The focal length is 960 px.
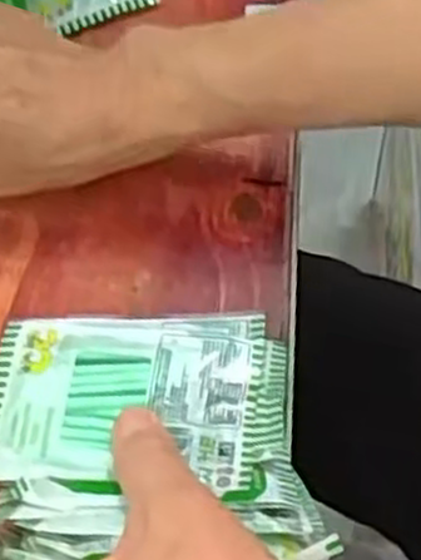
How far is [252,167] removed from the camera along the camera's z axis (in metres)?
0.45

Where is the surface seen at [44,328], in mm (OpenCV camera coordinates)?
(-65, 19, 384)

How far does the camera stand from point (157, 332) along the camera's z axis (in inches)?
14.98

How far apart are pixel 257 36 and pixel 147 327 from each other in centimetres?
12.2

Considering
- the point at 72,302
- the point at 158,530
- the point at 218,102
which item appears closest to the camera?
the point at 158,530

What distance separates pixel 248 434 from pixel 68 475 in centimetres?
6.8

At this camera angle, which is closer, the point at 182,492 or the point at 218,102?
the point at 182,492

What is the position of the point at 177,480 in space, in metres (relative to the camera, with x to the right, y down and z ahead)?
(-0.011, 0.066, 0.316)

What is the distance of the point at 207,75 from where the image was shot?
381 millimetres

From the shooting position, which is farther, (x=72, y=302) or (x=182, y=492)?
(x=72, y=302)

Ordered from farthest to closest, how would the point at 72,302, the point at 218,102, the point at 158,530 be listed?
the point at 72,302 > the point at 218,102 > the point at 158,530

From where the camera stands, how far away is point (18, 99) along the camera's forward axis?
39.2 centimetres

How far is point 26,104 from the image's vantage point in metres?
0.39

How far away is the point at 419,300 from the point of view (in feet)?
1.76

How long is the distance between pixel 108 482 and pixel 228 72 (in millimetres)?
163

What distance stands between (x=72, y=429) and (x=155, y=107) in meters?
0.13

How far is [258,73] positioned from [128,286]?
114 mm

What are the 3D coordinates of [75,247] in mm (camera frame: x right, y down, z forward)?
(-61, -15, 439)

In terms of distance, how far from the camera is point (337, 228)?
1.12 meters

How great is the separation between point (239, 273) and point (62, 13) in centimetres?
16.9

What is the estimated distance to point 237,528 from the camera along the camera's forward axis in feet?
0.98

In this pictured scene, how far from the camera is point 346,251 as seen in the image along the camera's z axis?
112.9 cm
